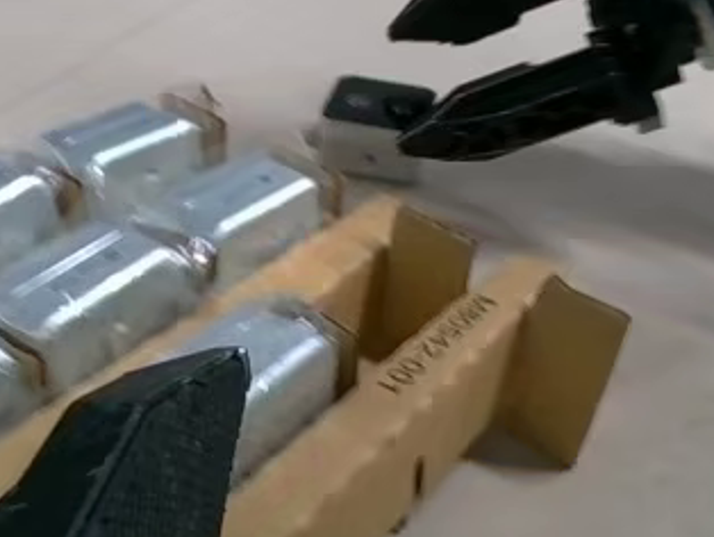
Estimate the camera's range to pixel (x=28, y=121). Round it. ~37 centimeters
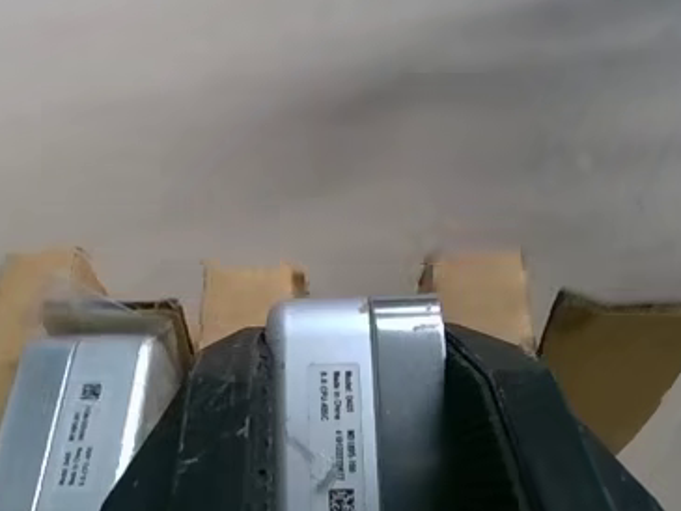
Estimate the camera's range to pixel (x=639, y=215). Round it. ~19 centimeters
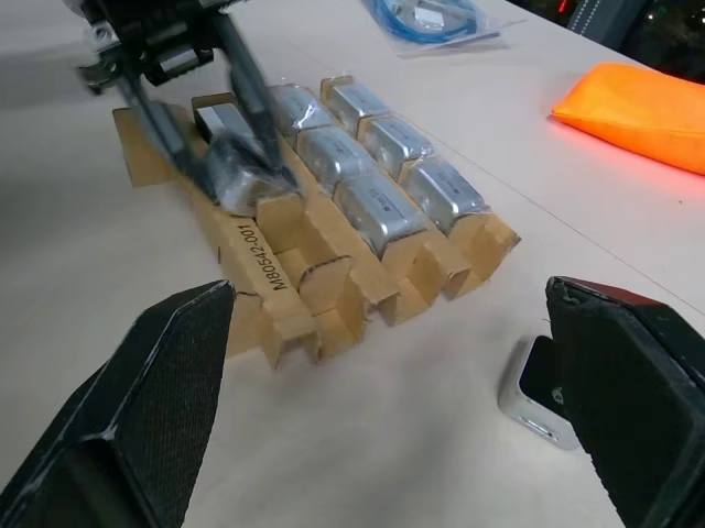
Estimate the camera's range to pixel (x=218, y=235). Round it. ~22 centimeters
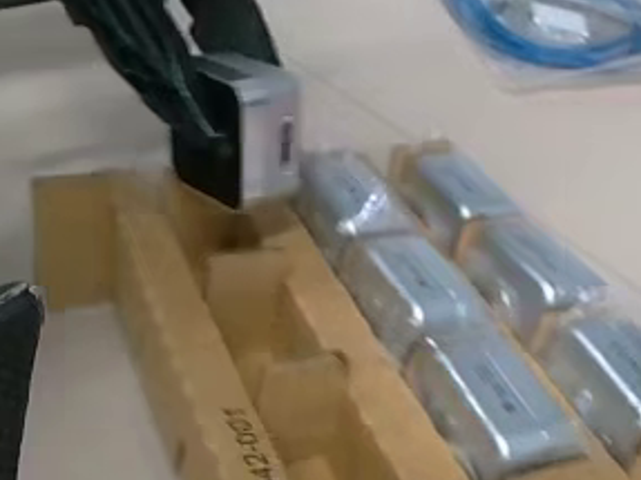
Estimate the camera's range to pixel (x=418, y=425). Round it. ~24 centimeters
